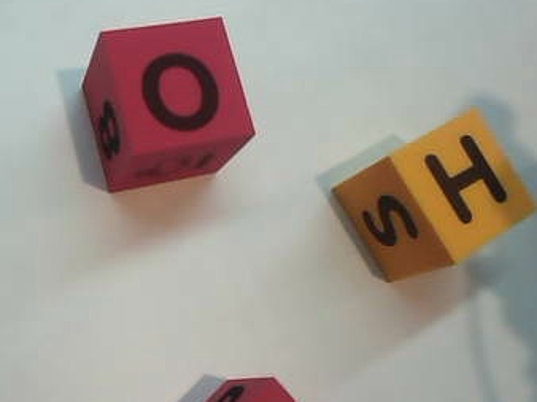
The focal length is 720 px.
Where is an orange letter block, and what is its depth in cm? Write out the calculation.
Location: (445, 194)
Endpoints: (366, 243), (505, 158)
Size in pixels = √((505 - 366)² + (243 - 158)²) = 163 px
Actual size ≈ 6.8 cm
Distance from the camera = focal length × actual size / size in pixels = 720 × 6.8 / 163 = 30.0 cm
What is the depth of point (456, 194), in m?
0.291
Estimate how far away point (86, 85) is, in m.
0.306
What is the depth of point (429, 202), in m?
0.287
